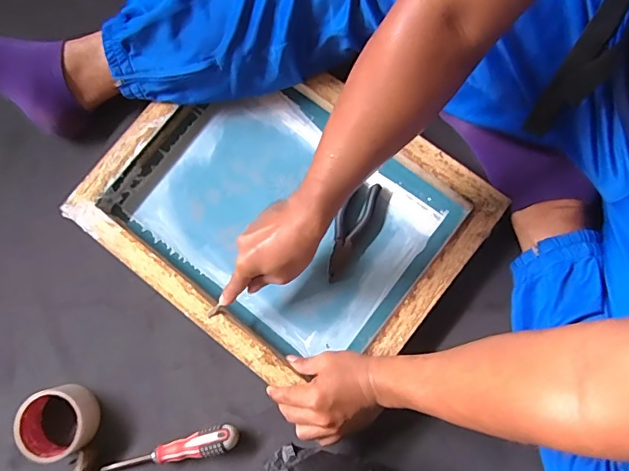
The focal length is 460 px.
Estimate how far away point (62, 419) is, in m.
0.569
